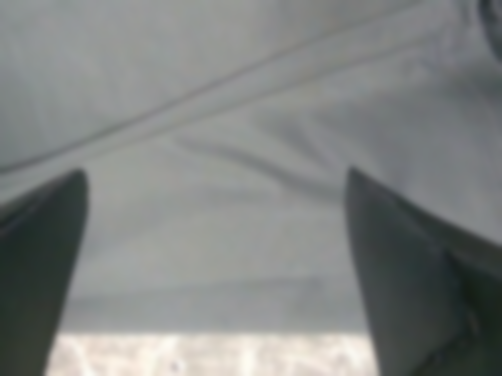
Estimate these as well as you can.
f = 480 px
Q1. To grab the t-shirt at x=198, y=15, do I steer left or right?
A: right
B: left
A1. B

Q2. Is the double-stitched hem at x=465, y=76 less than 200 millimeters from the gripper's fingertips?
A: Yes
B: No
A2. A

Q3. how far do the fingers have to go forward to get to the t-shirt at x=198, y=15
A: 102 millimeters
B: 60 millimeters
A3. A

